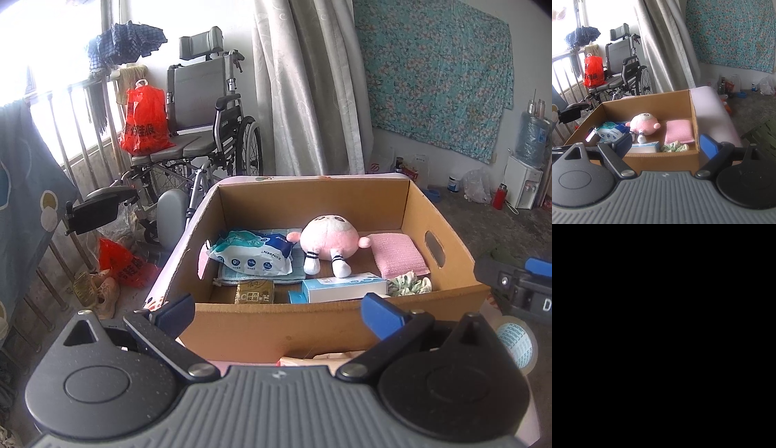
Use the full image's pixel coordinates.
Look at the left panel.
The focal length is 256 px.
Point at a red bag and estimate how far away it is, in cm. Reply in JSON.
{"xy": [144, 120], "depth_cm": 98.7}
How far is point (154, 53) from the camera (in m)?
1.429
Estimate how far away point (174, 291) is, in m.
0.283
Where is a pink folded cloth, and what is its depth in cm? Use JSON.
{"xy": [400, 256], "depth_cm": 40.2}
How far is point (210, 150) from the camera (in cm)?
104.7
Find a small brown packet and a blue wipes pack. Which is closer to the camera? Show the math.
Small brown packet: pixel (255, 292), depth ~ 37.5 cm
Blue wipes pack: pixel (255, 255), depth ~ 41.5 cm
Comparison: 37.5 < 41.5
Answer: small brown packet
